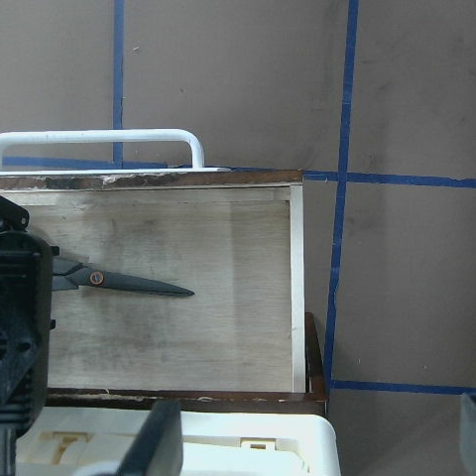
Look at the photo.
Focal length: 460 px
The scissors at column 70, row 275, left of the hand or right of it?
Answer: Left.
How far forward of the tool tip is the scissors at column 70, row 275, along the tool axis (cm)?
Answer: About 22cm.
